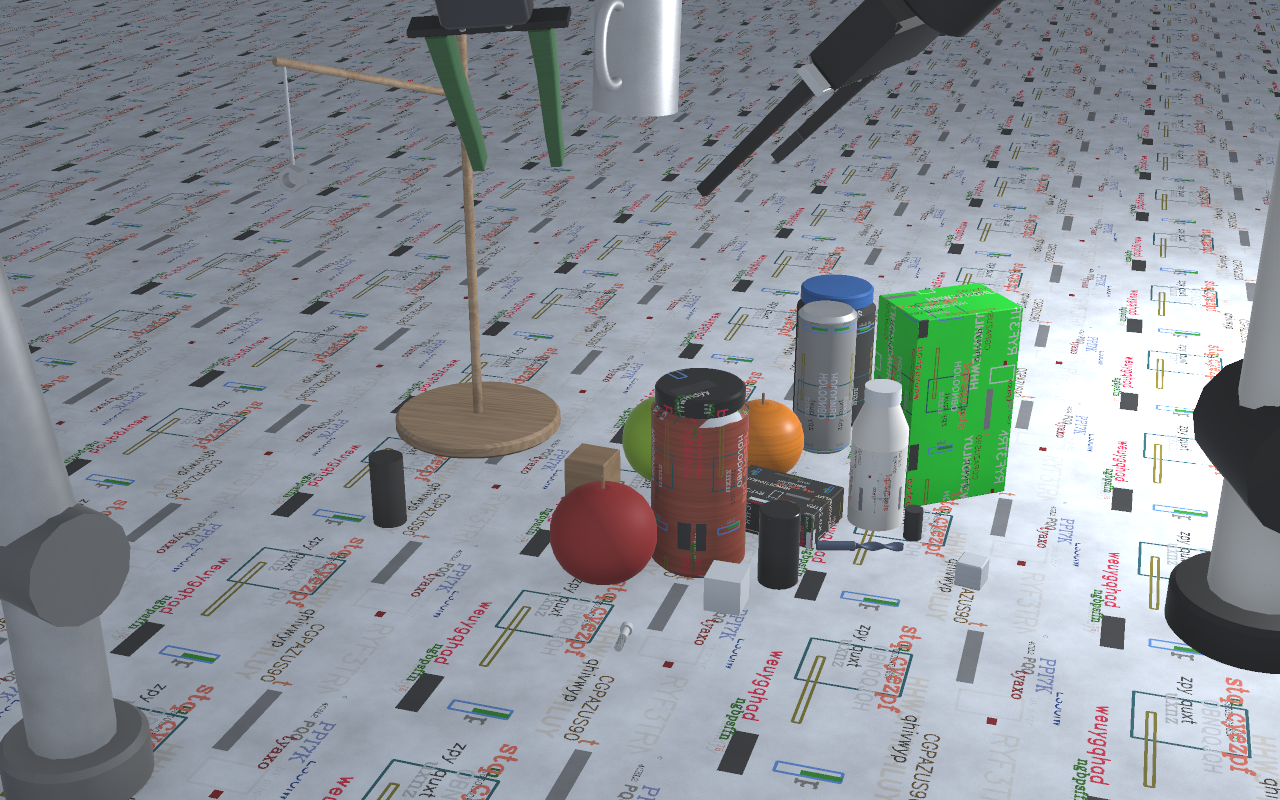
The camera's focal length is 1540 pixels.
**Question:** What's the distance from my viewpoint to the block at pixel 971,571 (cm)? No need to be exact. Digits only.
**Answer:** 119

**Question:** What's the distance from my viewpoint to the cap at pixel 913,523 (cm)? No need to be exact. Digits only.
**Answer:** 126

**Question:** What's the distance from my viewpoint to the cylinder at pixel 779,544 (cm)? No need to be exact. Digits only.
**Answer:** 118

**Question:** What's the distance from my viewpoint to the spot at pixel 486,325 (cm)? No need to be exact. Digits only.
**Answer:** 174

